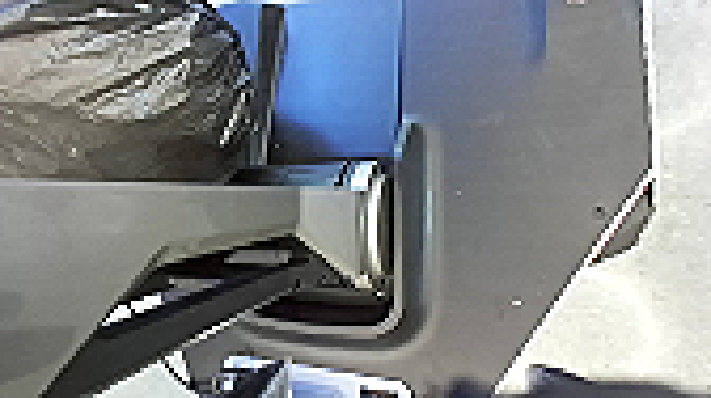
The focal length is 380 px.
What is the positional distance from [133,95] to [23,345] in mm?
224

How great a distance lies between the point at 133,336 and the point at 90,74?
20.9 cm

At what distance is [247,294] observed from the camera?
0.215 meters

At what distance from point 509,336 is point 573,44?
279 mm

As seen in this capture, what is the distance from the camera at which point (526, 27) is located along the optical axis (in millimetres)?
376

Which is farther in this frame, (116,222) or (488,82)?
(488,82)

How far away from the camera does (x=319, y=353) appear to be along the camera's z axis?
15.66 inches

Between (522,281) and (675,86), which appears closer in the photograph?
(522,281)

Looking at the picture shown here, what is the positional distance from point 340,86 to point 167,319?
36.9 cm

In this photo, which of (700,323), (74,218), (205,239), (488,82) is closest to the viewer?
(74,218)

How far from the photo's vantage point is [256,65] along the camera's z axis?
48.8cm

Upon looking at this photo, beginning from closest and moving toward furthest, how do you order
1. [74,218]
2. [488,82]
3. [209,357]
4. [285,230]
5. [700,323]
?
[74,218]
[285,230]
[488,82]
[209,357]
[700,323]

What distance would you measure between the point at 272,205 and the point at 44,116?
187 mm

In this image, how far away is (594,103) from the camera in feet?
1.149

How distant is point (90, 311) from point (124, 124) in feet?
0.662

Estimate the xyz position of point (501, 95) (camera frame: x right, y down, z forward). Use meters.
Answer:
(0.145, -0.102, 0.377)

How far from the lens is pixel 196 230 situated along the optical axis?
0.596 feet

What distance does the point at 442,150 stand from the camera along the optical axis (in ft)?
1.257

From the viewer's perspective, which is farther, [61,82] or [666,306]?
[666,306]

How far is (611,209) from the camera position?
335 mm

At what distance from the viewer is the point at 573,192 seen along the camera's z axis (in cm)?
34.8

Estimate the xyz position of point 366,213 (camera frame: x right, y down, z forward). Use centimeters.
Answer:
(1.0, 1.3, 32.2)

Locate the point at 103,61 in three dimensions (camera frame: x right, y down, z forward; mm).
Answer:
(-180, -99, 274)
